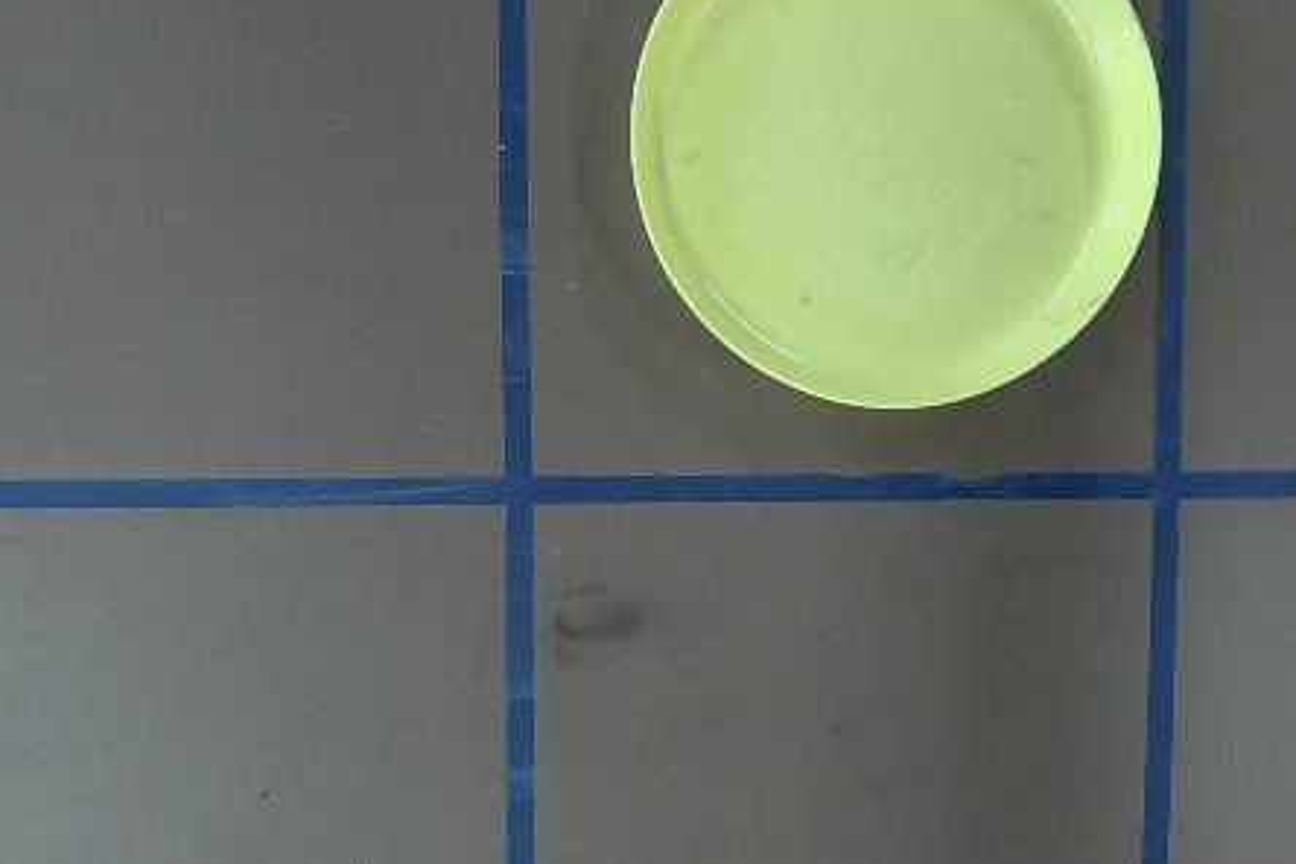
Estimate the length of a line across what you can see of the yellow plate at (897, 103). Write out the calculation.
True size ≈ 18.4 cm
Edges: (631, 143), (1157, 143)
Size in pixels = 1157 − 631 = 526 px
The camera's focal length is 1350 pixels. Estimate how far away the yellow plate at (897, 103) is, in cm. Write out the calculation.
Distance = focal length × true size ÷ size in pixels = 1350 × 18.4 ÷ 526 = 47.2 cm
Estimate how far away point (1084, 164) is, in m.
0.482
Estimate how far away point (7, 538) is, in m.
0.479
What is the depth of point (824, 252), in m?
0.481
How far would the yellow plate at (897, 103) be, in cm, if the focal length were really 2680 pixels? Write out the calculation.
Distance = focal length × true size ÷ size in pixels = 2680 × 18.4 ÷ 526 = 93.7 cm
